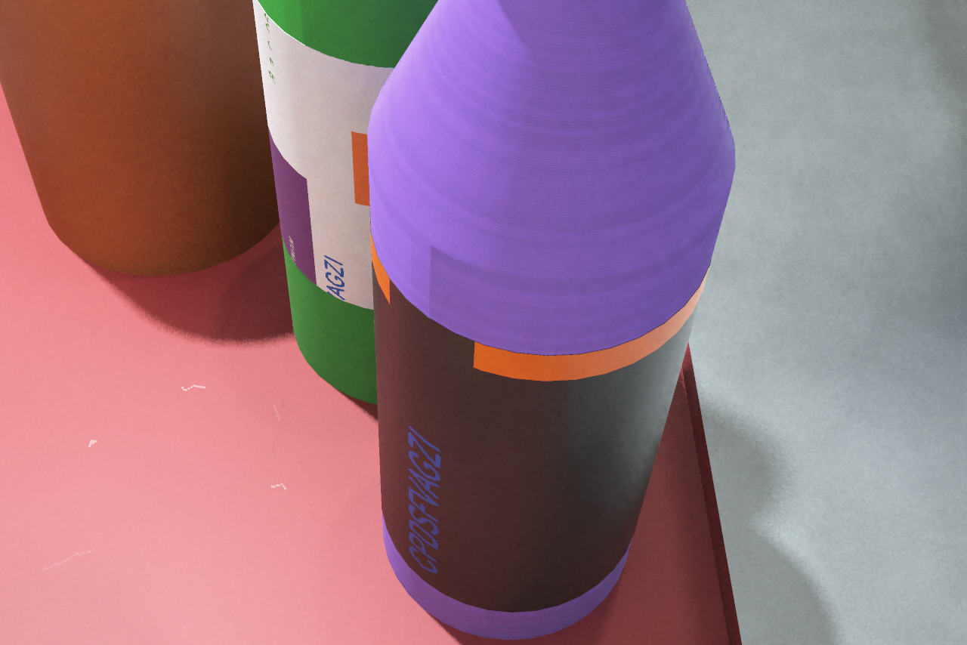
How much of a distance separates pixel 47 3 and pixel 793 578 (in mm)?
208

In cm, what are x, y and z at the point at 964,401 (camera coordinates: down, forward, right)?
(2.0, 33.5, 12.0)

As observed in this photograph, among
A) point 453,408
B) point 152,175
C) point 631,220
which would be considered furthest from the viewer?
point 152,175

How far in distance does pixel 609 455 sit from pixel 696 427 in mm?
94

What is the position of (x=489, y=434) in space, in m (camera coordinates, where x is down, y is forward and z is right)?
(0.020, 0.235, 0.001)

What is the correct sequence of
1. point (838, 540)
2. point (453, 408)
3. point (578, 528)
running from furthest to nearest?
point (838, 540) > point (578, 528) > point (453, 408)

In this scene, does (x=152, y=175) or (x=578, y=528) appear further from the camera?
(x=152, y=175)

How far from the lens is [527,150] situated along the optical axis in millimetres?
189

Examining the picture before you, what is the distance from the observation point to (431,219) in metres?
0.200

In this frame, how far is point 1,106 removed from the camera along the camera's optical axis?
397 mm

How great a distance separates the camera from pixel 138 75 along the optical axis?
304 mm

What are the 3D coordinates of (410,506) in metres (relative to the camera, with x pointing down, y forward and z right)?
(0.038, 0.274, -0.015)

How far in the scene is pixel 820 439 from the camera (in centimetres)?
32.6

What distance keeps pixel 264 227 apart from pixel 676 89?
0.197m

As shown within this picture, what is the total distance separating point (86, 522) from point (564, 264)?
16.9cm

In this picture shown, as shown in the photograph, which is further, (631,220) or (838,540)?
(838,540)

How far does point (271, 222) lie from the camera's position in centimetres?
37.0

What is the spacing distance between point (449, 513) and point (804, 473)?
101 millimetres

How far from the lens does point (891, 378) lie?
1.108ft

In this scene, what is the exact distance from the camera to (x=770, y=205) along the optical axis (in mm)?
371

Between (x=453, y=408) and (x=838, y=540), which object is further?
(x=838, y=540)

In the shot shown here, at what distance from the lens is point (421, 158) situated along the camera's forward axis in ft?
0.652

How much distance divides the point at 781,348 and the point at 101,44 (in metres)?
0.180
